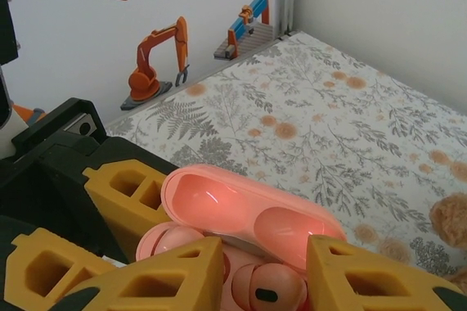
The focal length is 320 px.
Input: Homework: in the wrist camera image, how far above or below the gripper axis is the earbud at (x=270, y=290)? In inches, please.
Output: down by 0.2
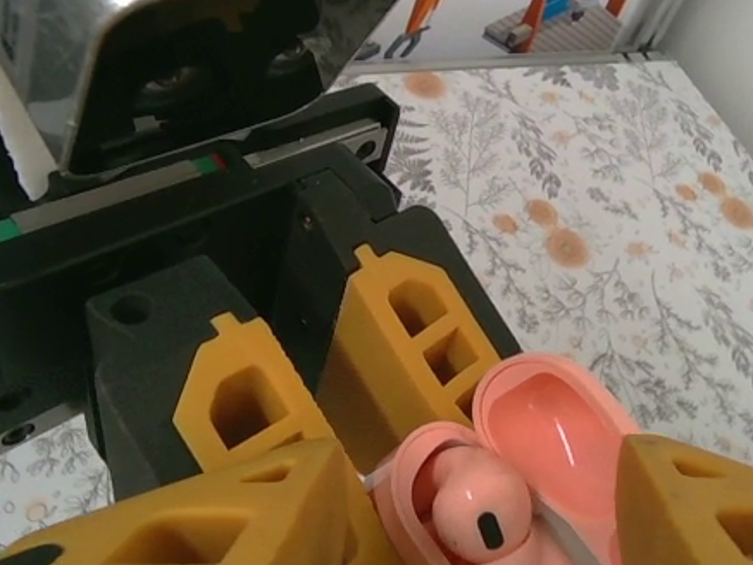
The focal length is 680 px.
Input: Homework: in the wrist camera image, how far above or below the gripper axis is the earbud at (x=481, y=510)? In inches, please.
Output: down by 0.4
